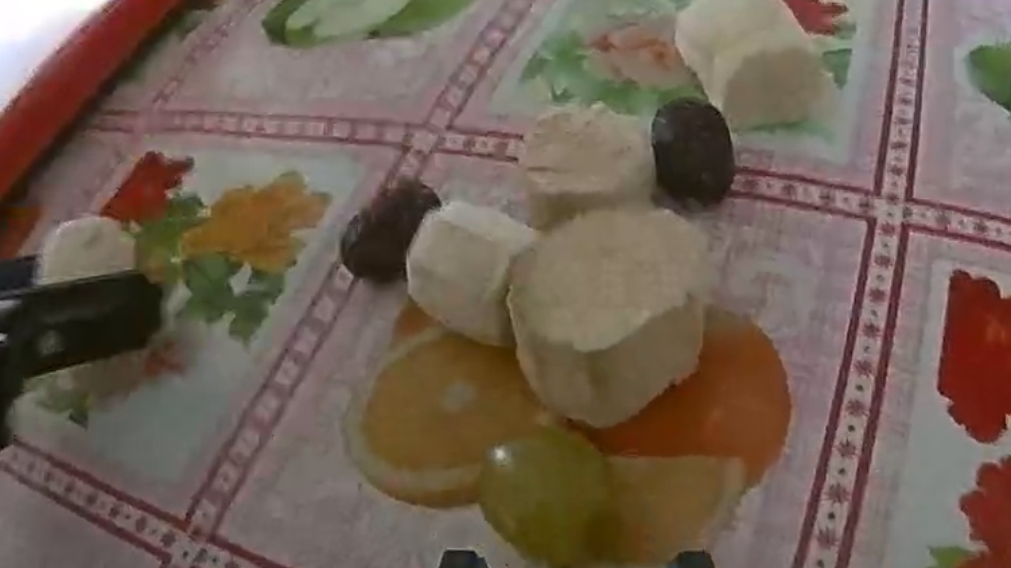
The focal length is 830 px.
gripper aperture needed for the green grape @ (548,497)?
2.5 centimetres
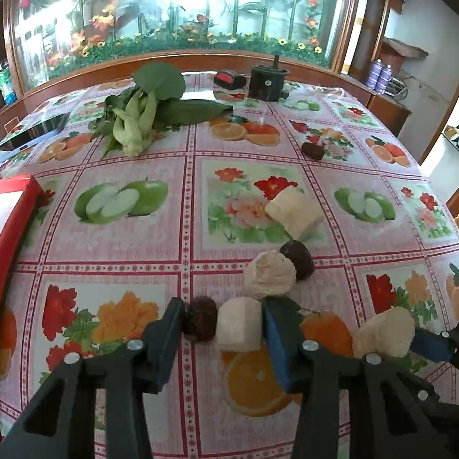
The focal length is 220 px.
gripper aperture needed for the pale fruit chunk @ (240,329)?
2.4 centimetres
